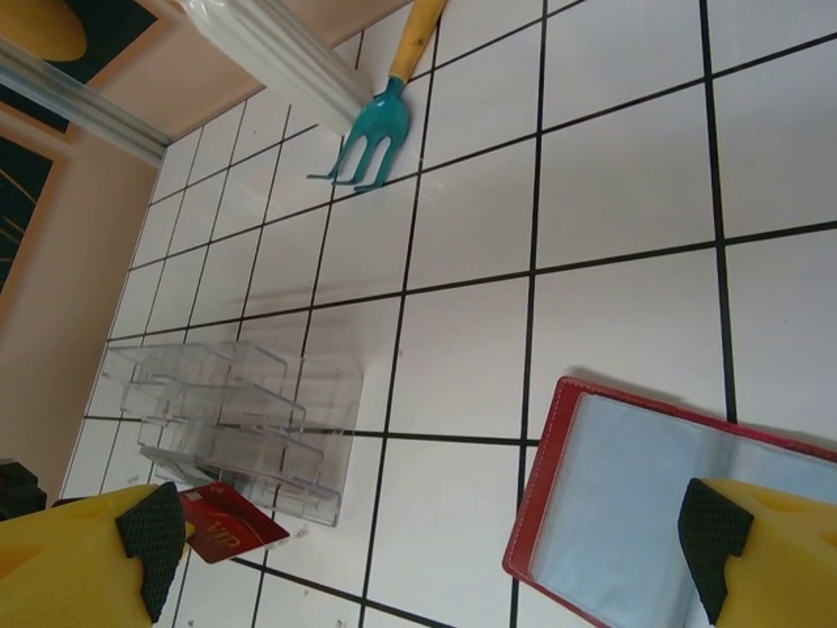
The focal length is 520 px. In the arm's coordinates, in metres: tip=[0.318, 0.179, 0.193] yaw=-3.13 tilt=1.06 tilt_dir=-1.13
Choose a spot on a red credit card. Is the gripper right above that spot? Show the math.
Red credit card: pixel (230, 526)
Going straight down, the gripper lands at: (672, 541)
Gap right in the image ≈ -0.231 m
Gap up in the image ≈ 0.015 m
Image right, in the arm's axes = (cos(yaw), sin(yaw)) = (cos(-3.13), sin(-3.13)) = (-1.000, -0.012)
Image up, in the arm's axes = (-sin(yaw), cos(yaw)) = (0.012, -1.000)
Move = gap right × image right + gap up × image up = -0.231 × (-1.000, -0.012) + 0.015 × (0.012, -1.000) = (0.231, -0.012) m
Target = tip + move = (0.318, 0.179) + (0.231, -0.012) = (0.549, 0.167) m
Length of the move = √(0.231² + (-0.012)²) = 0.231 m
Lined up (within 0.02 m)? 0.231 ≥ 0.02, so no
